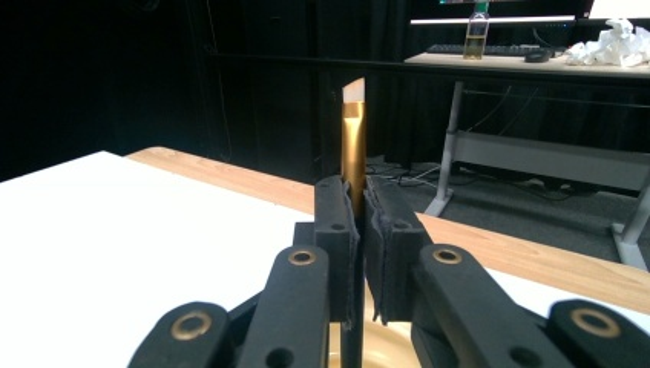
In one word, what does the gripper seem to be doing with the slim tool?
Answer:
Holding
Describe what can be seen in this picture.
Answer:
A black gripper holds a slim brush-like tool with a gold section and a pale angled tip, above a wood-edged table with a white surface. Part of a round yellowish object shows beneath the gripper. Behind, in front of dark curtains, is a desk with a bottle, a keyboard, a mouse, monitors and crumpled white paper or tissue.
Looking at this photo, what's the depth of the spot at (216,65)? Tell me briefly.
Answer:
Somewhere near 1.384m.
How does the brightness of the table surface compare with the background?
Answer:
Very bright table, mostly dark background
